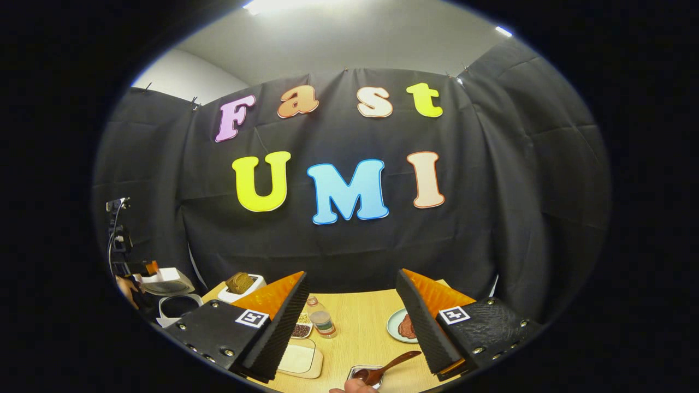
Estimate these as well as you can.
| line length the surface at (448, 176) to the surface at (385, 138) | 37.4 cm |
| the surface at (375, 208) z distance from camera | 77.6 cm |
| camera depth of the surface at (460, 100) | 75.0 cm |
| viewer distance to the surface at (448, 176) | 76.7 cm |
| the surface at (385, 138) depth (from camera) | 78.4 cm |
